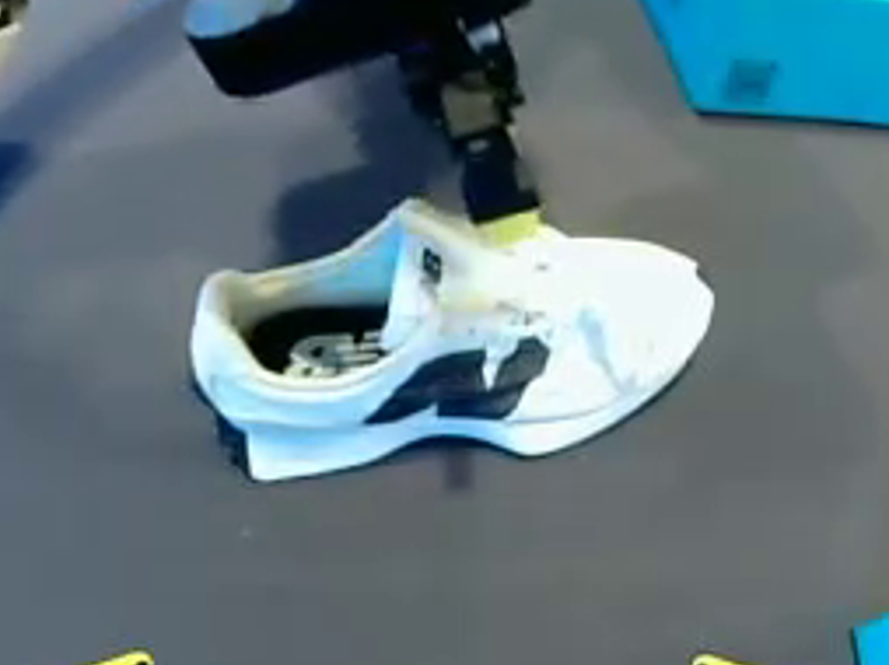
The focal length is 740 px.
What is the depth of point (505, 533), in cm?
39.8
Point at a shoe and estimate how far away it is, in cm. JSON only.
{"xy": [449, 348], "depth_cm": 34.7}
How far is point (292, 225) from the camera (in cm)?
49.4
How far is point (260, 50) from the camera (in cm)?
21.0
